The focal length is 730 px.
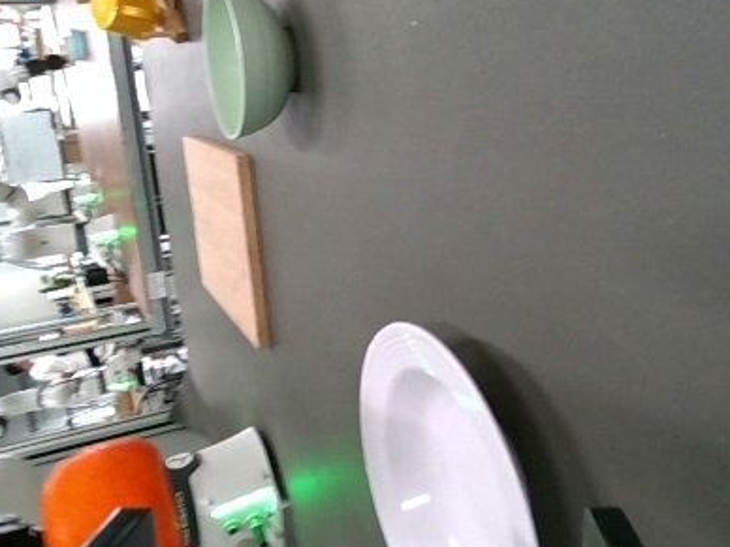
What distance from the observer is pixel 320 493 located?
814 mm

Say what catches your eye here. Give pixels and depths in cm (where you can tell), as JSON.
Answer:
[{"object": "orange", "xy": [108, 504]}, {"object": "plate", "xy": [444, 500], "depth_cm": 49.0}]

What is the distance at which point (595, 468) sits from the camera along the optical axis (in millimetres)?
350

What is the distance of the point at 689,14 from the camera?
25.4cm

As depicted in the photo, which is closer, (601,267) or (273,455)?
(601,267)

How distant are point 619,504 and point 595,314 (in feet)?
0.301

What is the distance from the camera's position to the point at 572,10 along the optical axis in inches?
12.19

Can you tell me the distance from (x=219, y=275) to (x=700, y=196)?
2.860 ft

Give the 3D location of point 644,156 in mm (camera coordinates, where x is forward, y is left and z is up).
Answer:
(286, -112, 47)

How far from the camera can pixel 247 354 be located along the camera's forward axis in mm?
1041

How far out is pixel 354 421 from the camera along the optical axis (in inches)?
26.39

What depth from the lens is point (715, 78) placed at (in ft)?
0.814

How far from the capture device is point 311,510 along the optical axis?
872 mm

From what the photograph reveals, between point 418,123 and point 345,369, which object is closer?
point 418,123

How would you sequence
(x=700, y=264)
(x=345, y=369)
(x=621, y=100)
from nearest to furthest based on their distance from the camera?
1. (x=700, y=264)
2. (x=621, y=100)
3. (x=345, y=369)

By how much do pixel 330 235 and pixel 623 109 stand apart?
37.6cm

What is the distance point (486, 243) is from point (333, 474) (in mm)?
426

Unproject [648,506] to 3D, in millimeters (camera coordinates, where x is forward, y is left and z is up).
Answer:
(318, -127, -105)
